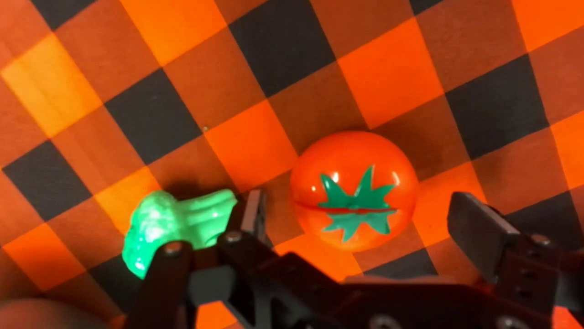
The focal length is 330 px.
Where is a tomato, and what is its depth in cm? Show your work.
Location: (353, 181)
Edges: (294, 210), (414, 170)
Span in the image = sqrt((414 - 294)^2 + (210 - 170)^2) = 126 px
Physical span ≈ 5.6 cm
Distance = focal length * physical span / span in the image = 330 * 5.6 / 126 = 14.7 cm
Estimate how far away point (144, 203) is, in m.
0.165
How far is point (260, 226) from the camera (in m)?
0.135
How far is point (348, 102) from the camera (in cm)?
17.2
